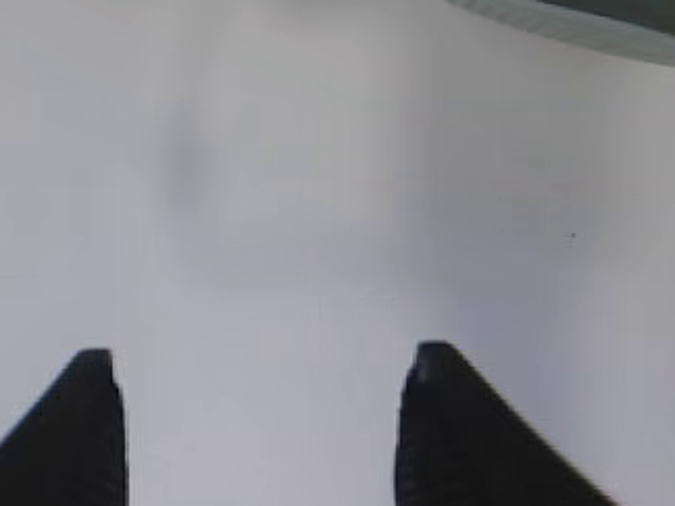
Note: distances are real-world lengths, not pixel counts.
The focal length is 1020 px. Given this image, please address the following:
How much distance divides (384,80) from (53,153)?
4.93 inches

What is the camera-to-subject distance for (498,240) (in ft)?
1.228

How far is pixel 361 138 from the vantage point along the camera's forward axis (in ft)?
1.219

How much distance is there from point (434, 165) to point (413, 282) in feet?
0.141

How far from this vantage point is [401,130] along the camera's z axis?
372 millimetres

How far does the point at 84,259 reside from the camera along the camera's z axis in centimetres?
37.3

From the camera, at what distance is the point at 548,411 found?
0.378 m

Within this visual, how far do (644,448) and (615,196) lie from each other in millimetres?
89

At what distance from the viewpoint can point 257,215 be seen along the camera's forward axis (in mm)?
373

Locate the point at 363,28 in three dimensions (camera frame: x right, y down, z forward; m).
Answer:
(0.010, -0.082, 0.369)

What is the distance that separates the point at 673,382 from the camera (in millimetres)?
378

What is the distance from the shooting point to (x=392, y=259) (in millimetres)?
374

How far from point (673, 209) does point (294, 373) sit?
147 mm

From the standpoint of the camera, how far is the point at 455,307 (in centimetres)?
37.6

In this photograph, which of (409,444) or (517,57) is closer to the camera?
(409,444)

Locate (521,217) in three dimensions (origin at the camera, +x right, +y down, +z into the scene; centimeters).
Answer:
(6.6, -1.3, 37.4)

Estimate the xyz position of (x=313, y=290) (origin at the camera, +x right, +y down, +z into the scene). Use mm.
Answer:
(-9, 14, 375)

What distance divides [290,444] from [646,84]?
0.597 ft

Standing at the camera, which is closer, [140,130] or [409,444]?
[409,444]
